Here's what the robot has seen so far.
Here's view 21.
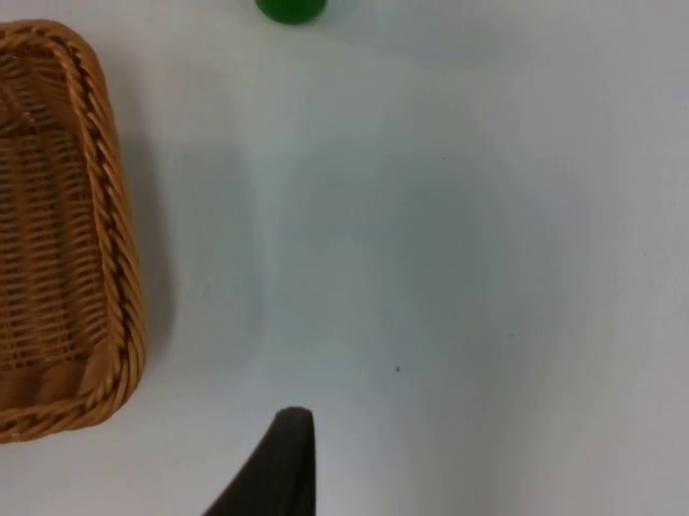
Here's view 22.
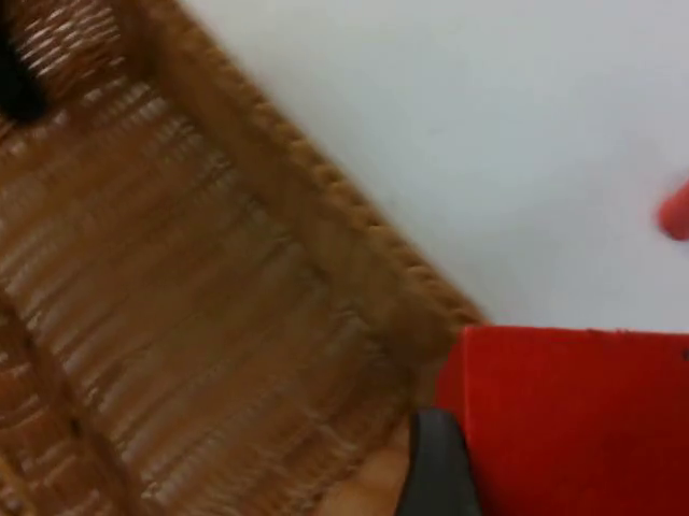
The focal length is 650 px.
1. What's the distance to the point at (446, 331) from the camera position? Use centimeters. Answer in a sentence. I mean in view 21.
It's 35.5 cm away.
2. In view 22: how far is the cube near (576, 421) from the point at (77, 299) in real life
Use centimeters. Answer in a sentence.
That's roughly 32.8 cm.
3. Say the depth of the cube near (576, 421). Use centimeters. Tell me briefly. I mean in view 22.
10.7 cm, roughly.
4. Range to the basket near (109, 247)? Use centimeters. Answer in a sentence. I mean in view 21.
I'd estimate 30.0 cm.
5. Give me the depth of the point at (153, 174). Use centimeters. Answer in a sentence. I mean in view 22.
It's 39.9 cm away.
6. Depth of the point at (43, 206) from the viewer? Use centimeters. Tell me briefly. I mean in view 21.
Around 35.6 cm.
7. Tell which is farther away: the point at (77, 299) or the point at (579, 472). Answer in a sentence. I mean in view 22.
The point at (77, 299) sits farther back.
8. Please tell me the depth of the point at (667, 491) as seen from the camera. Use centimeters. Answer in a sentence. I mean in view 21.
That's 33.7 cm.
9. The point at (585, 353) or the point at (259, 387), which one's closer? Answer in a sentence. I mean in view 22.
The point at (585, 353) is nearer the lens.
